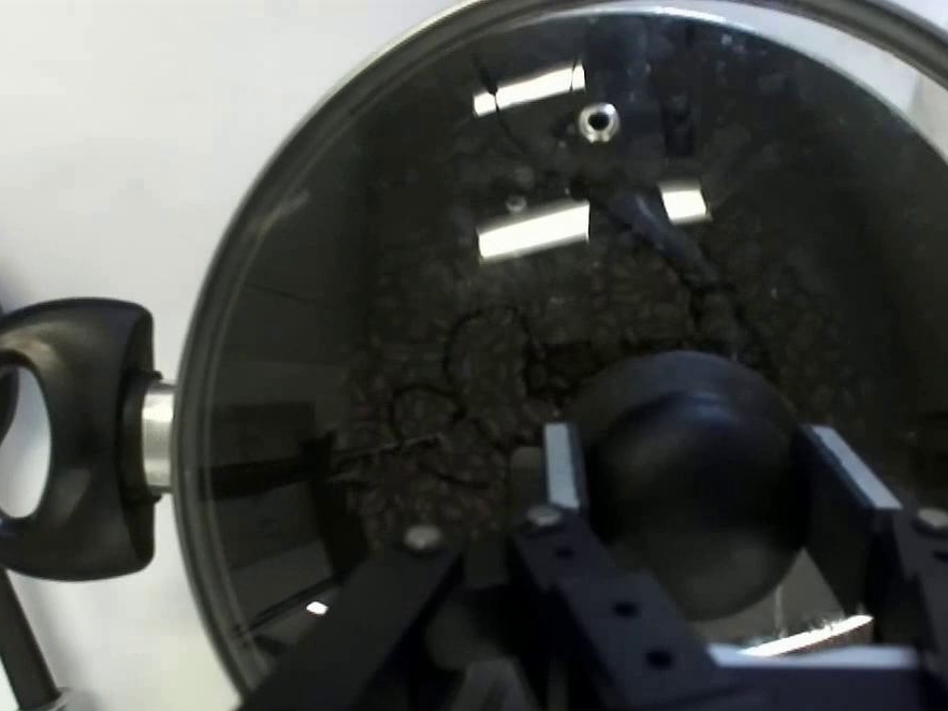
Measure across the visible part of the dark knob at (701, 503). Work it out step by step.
True size ~ 5.9 cm
Endpoints: (672, 351), (723, 617)
Size in the image = sqrt((723 - 672)**2 + (617 - 351)**2) = 271 px
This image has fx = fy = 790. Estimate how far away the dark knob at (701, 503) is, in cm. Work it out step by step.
Depth = focal length * true size / size in the image = 790 * 5.9 / 271 = 17.2 cm
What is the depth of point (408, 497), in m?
0.227
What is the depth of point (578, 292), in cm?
21.8
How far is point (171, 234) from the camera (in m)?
0.323
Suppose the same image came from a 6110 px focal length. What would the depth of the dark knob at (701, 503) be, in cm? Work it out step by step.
Depth = focal length * true size / size in the image = 6110 * 5.9 / 271 = 133.0 cm
